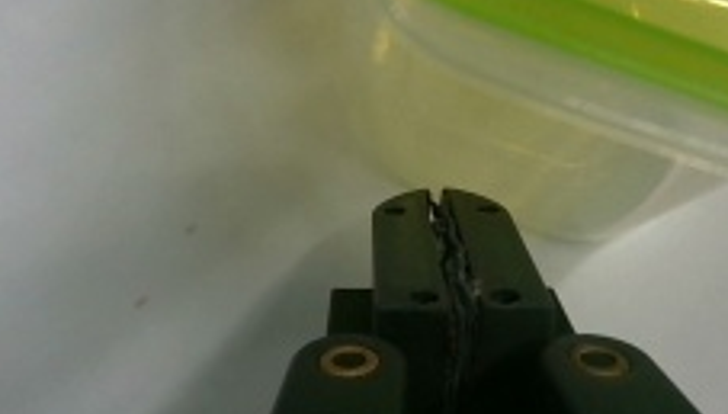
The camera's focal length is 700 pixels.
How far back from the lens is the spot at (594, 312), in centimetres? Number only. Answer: 12.4
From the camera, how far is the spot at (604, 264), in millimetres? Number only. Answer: 130
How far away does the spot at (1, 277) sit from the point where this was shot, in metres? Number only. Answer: 0.112
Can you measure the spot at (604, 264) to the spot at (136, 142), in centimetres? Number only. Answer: 8.9
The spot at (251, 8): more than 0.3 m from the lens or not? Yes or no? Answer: No
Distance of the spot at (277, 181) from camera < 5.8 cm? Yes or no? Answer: No
